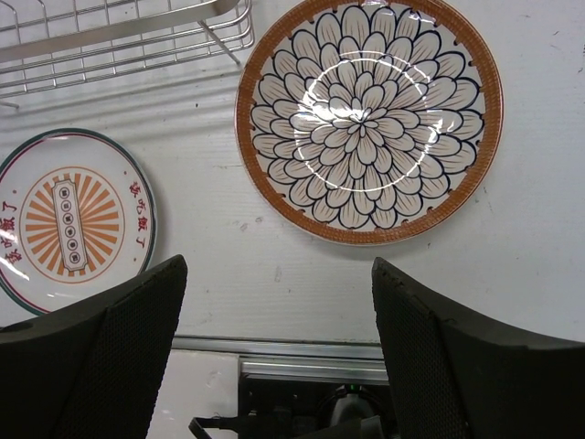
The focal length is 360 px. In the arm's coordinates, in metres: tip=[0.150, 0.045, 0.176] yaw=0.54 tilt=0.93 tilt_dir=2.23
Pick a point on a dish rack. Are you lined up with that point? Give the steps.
Dish rack: at (58, 43)
Going straight down, the gripper lands at: (313, 250)
Offset right in the picture ~ -0.163 m
Offset up in the picture ~ 0.139 m
Picture right, in the arm's axes = (cos(yaw), sin(yaw)) = (cos(0.54), sin(0.54)) = (0.858, 0.514)
Picture up, in the arm's axes = (-sin(yaw), cos(yaw)) = (-0.514, 0.858)
Move = offset right * picture right + offset up * picture up = -0.163 * (0.858, 0.514) + 0.139 * (-0.514, 0.858) = (-0.211, 0.035) m
Goal = tip + move = (0.150, 0.045) + (-0.211, 0.035) = (-0.061, 0.080) m
Distance to move = sqrt((-0.211)**2 + 0.035**2) = 0.214 m
Lined up (within 0.02 m)? 0.214 >= 0.02, so no
